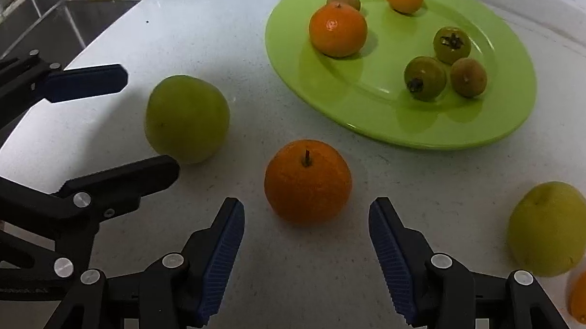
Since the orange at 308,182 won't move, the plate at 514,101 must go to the left in the image to meet it.
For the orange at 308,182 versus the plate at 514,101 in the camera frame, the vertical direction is down.
